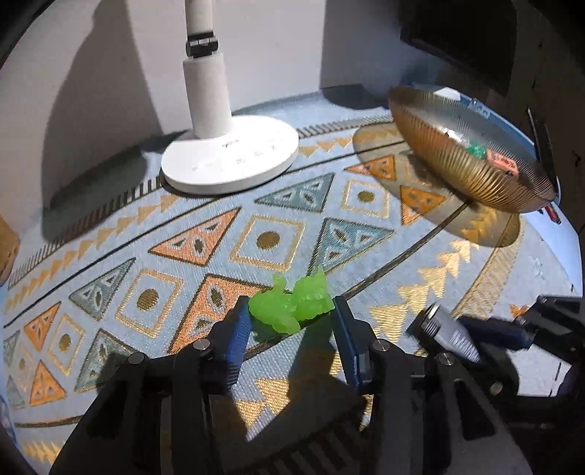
Question: Of the point at (x=338, y=231) and the point at (x=320, y=188), is the latter farther from the camera?
[a] No
[b] Yes
Answer: b

Question: Of the point at (x=241, y=256) and the point at (x=415, y=145), is the latter farther from the camera?
[a] No
[b] Yes
Answer: b

Question: Of the point at (x=260, y=398) and the point at (x=388, y=367), is the latter farther from the camera?
[a] Yes
[b] No
Answer: b

Question: the camera and the point at (x=411, y=269) less than 6.4 cm apart?
[a] No
[b] Yes
Answer: a

